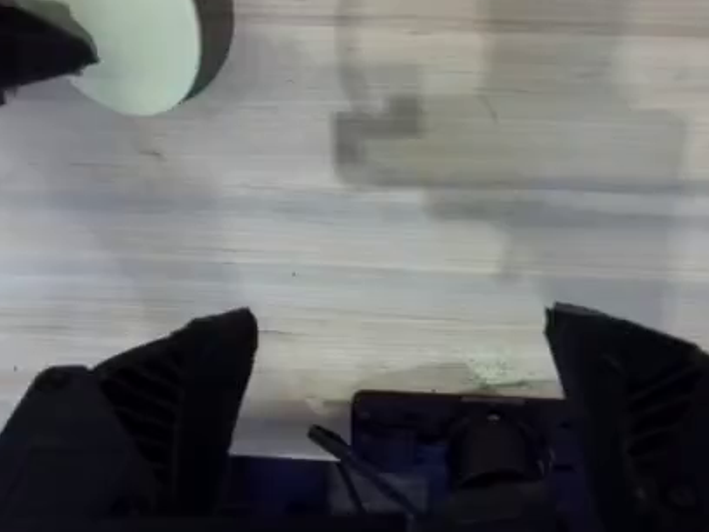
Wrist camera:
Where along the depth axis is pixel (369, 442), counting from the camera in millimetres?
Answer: ~458 millimeters
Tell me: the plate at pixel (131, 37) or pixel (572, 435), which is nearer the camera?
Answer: the plate at pixel (131, 37)
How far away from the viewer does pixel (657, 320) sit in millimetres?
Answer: ~402 millimeters
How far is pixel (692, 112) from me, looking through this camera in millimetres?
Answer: ~342 millimeters
